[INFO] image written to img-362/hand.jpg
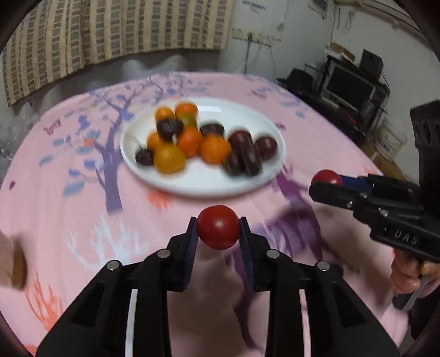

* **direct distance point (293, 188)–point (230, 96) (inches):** 12.8
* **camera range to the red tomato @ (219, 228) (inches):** 4.1
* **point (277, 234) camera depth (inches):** 7.1
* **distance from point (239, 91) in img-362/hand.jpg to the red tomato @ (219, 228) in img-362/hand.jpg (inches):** 19.0
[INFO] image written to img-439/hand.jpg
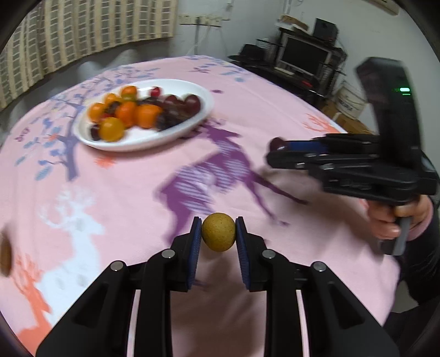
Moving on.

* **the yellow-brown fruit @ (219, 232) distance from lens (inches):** 4.1
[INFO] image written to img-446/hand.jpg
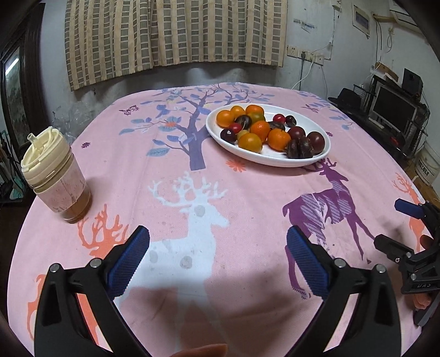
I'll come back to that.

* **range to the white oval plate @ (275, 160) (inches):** 8.8
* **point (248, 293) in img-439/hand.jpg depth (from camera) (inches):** 5.1
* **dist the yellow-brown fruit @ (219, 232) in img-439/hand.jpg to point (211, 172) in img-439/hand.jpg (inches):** 4.6
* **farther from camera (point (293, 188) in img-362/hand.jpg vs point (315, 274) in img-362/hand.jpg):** point (293, 188) in img-362/hand.jpg
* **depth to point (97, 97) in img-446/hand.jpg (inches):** 33.9
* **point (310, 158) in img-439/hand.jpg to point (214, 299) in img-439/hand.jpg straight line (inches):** 5.8
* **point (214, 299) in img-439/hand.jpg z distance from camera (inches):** 4.9
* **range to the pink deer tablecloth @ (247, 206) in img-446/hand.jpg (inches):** 8.1
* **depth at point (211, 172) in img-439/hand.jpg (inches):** 8.3
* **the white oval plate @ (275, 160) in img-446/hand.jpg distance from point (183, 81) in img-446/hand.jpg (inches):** 38.5
